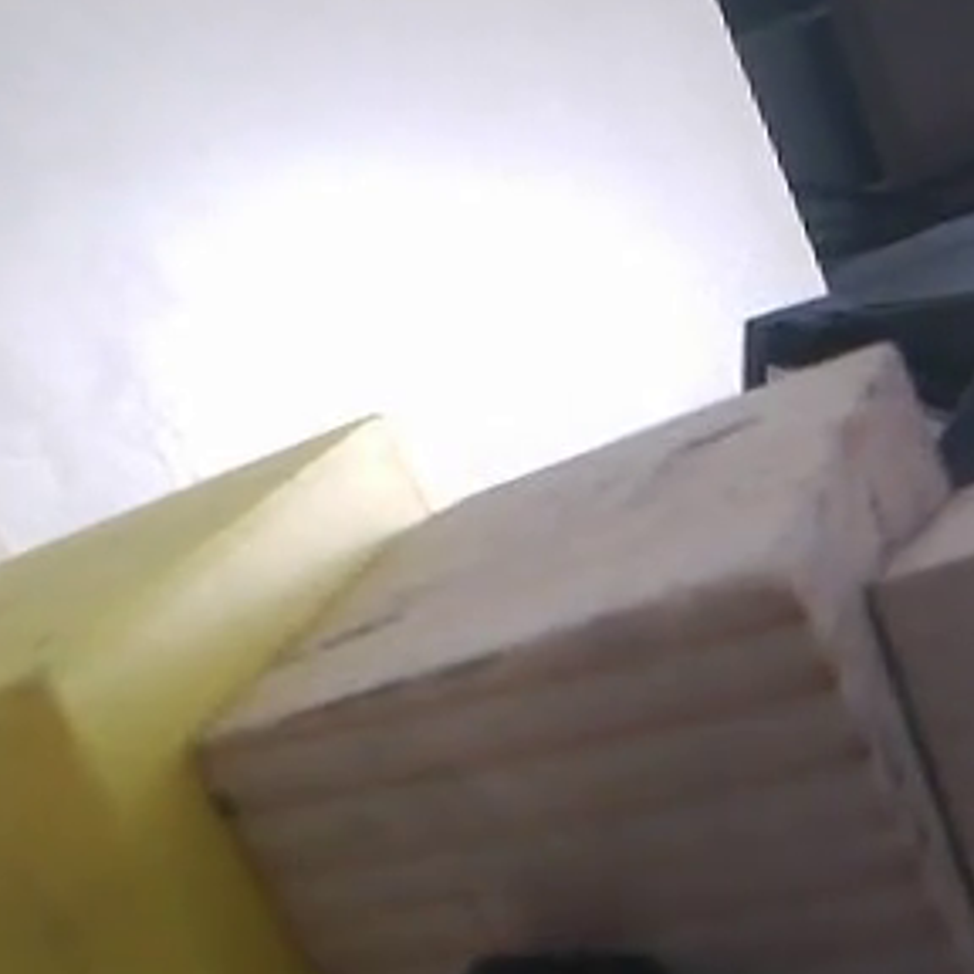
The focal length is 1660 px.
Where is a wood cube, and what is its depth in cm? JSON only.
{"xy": [593, 722], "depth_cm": 10.7}
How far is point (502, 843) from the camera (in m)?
0.114
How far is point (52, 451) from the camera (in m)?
0.330
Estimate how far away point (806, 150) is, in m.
3.424
